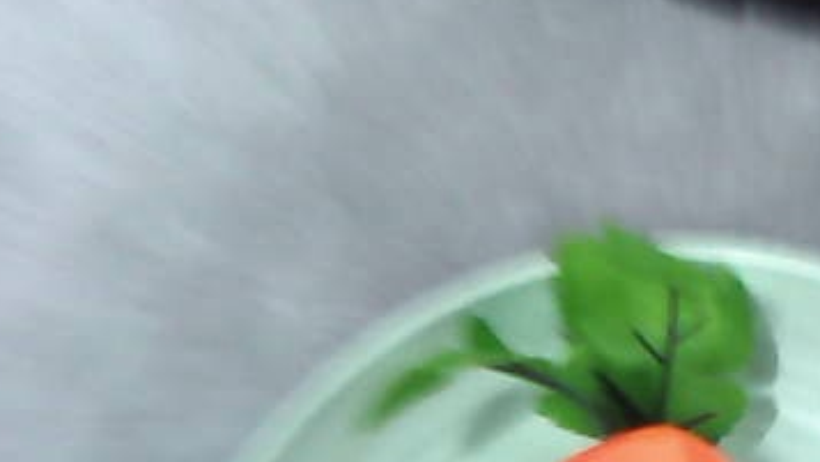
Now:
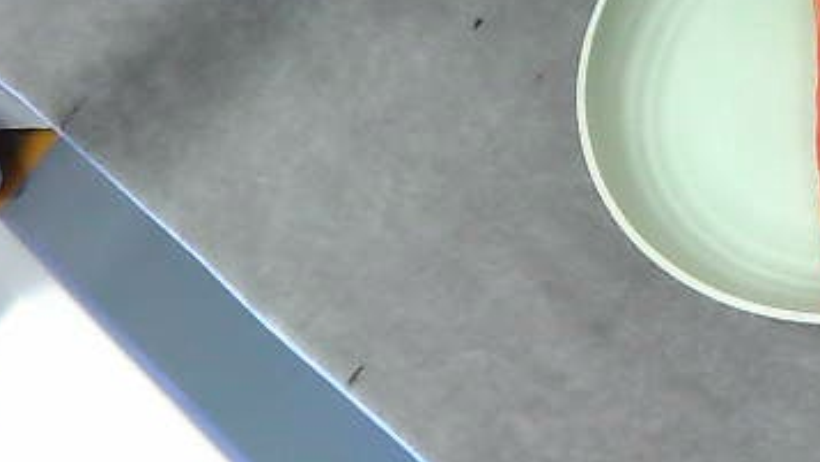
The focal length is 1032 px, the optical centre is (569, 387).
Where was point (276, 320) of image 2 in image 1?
out of view
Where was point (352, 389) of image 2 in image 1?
out of view
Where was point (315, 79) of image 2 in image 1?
out of view
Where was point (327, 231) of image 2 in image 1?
out of view
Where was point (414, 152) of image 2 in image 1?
out of view
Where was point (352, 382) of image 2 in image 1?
out of view
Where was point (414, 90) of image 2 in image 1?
out of view
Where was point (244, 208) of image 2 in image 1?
out of view
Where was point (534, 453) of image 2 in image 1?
out of view
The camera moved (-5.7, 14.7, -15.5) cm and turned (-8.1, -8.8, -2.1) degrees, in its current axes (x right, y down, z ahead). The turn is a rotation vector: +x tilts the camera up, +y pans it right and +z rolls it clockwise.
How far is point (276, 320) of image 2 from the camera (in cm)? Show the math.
Match in image 1: out of view, so can't triangulate
Depth by eye ≈ 42.0 cm
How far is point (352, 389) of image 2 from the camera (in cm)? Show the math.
Match in image 1: out of view, so can't triangulate
Depth by eye ≈ 39.9 cm
